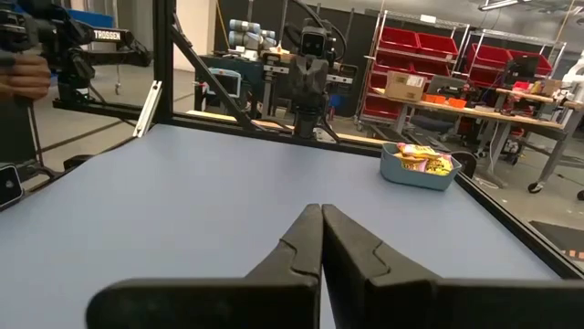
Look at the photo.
The surface at (x=474, y=15) is how far from the camera in cm? A rough figure will do.
Answer:
412 cm
What's the range from the camera to the surface at (x=357, y=298) in cm? A rough figure will do.
Answer:
7 cm
Please tell me the depth of the surface at (x=281, y=181) as seen from the camera. I need it in cm. A rough figure will do.
Answer:
54 cm
Depth to the surface at (x=62, y=210), please. I need it in cm. A rough figure will do.
Answer:
37 cm
i need the depth for the surface at (x=456, y=57)
I need it in cm. A rough figure will do.
Answer:
392 cm
Give the depth of the surface at (x=156, y=80) relative to the camera. I need it in cm. A rough figure will do.
Answer:
71 cm
